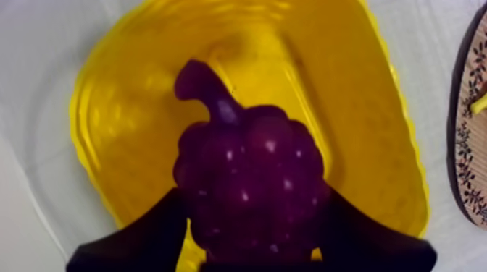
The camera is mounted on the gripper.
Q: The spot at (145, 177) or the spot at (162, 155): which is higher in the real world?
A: the spot at (145, 177)
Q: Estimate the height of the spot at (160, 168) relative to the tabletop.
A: 4.6 centimetres
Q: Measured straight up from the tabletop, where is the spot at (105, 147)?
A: 9.1 centimetres
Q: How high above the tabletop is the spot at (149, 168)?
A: 5.8 centimetres
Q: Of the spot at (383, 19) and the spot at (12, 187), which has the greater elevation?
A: the spot at (12, 187)
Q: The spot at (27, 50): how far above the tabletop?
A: 0.0 centimetres
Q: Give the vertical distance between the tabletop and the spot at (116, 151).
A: 8.1 centimetres
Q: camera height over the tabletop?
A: 25.3 centimetres
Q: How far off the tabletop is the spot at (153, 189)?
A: 6.8 centimetres
